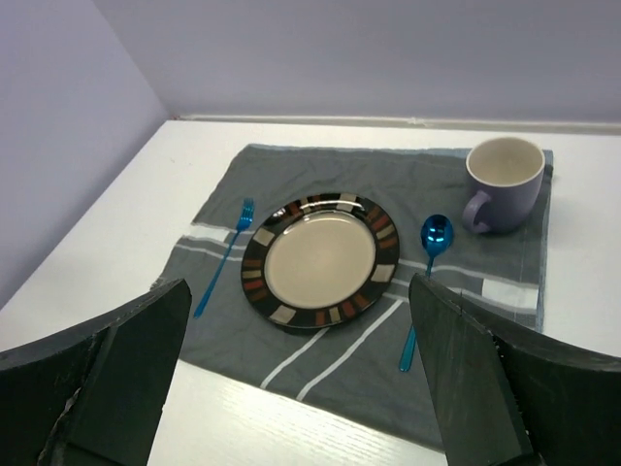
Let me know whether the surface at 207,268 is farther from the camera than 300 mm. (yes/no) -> Yes
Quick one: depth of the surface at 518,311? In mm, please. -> 416 mm
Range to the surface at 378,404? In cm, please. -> 40.0 cm
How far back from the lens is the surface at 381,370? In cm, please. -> 42.1 cm
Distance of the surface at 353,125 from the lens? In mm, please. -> 718 mm
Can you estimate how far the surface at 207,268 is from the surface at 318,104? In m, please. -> 0.389 m
